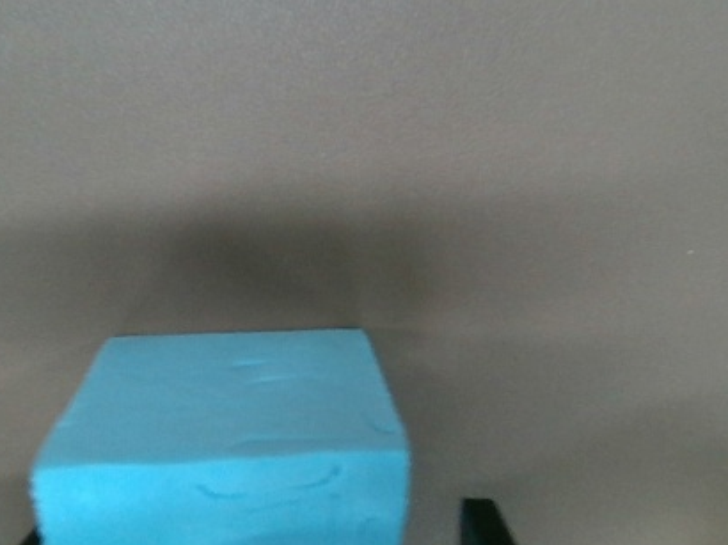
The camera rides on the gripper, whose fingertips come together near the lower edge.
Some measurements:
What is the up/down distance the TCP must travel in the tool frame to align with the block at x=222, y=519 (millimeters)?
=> 27 mm up
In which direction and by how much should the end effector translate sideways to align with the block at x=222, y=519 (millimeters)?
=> 5 mm to the left
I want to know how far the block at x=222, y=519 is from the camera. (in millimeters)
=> about 107 mm
